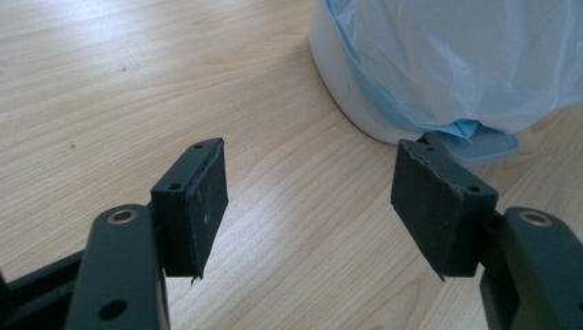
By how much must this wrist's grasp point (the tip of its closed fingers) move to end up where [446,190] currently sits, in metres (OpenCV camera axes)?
(0.037, 0.011, -0.027)

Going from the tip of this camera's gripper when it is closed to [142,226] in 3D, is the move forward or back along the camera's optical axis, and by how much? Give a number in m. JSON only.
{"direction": "back", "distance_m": 0.039}

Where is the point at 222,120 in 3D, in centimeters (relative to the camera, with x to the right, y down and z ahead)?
(-5.4, -3.5, 23.0)

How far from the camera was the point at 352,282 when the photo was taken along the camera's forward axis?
0.180 m

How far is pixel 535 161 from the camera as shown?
26.5 cm

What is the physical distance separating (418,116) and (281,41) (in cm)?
16.8

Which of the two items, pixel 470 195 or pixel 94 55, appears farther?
pixel 94 55

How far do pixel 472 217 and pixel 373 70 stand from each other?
13.4 cm

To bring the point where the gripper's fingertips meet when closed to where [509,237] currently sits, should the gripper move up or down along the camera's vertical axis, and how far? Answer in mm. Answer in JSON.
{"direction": "down", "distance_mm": 21}

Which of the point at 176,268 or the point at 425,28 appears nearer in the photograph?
the point at 176,268

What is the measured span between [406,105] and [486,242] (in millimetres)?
131

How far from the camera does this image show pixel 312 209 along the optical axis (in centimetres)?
20.2

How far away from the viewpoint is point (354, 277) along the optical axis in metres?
0.181

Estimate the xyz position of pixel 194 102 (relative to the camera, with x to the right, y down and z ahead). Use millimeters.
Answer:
(-77, -50, 236)

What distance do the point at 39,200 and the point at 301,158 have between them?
0.545 ft

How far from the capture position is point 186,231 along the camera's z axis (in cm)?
7.6

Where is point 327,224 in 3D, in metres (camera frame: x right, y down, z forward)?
(0.024, 0.039, 0.198)

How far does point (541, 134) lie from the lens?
0.941 ft

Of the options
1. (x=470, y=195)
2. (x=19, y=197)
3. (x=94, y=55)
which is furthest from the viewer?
(x=94, y=55)

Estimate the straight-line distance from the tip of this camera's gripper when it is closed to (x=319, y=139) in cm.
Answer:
13.1

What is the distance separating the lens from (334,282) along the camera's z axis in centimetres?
17.8

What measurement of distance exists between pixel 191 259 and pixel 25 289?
0.033 m

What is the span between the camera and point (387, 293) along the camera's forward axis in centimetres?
17.9

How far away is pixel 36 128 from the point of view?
7.86 inches

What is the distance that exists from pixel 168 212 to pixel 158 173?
13.5 cm

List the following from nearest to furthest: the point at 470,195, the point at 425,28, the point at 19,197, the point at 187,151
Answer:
the point at 470,195
the point at 187,151
the point at 425,28
the point at 19,197

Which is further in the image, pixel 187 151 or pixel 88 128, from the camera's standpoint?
pixel 88 128
